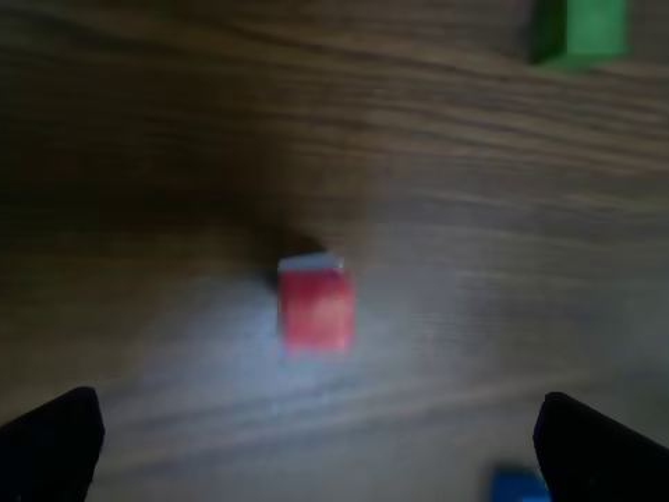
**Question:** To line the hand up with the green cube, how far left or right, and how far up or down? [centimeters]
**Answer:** Right 10.7cm; up 7.6cm

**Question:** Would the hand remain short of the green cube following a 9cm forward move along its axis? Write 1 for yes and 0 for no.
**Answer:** 1

